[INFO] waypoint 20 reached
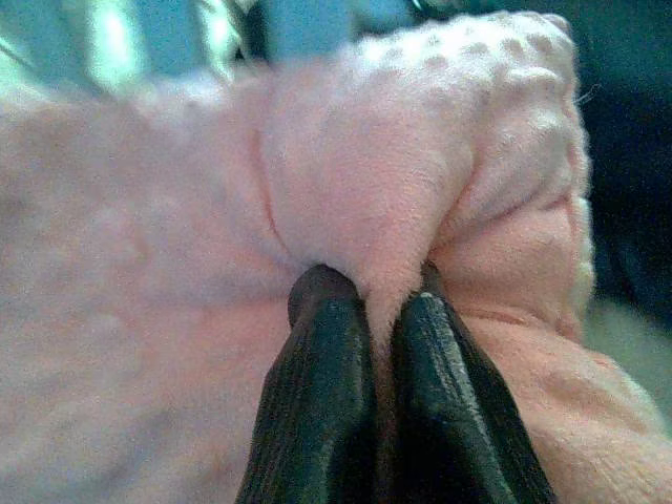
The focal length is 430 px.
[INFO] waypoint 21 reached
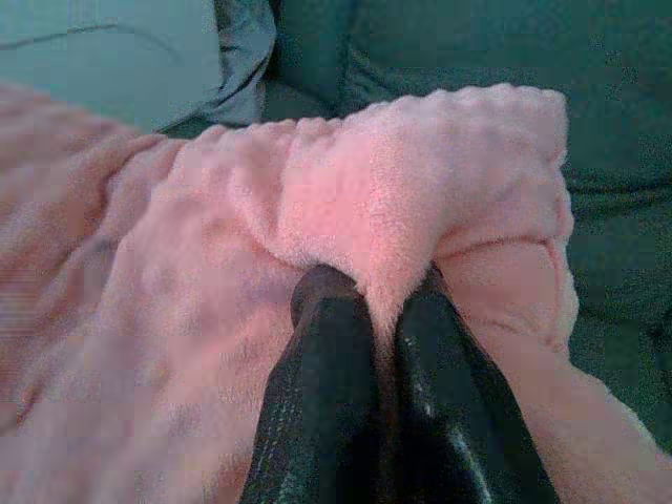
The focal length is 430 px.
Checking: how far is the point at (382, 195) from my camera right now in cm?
8.3 cm
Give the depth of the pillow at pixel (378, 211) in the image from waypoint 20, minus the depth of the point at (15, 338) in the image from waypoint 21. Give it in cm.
-2.5 cm
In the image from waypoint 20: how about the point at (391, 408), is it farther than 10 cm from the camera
No
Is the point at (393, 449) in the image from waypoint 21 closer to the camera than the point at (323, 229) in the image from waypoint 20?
Yes
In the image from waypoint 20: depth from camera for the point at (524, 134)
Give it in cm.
10.8 cm
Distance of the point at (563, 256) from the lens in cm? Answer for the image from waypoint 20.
10.9 cm
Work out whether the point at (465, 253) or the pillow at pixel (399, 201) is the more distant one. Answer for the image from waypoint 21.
The point at (465, 253)
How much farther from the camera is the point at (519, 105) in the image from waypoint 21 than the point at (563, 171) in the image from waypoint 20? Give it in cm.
2.3 cm
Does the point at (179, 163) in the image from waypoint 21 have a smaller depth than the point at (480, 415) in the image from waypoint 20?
No
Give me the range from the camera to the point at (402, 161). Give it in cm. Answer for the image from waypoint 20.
8.7 cm
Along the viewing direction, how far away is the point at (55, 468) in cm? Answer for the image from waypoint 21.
8.8 cm
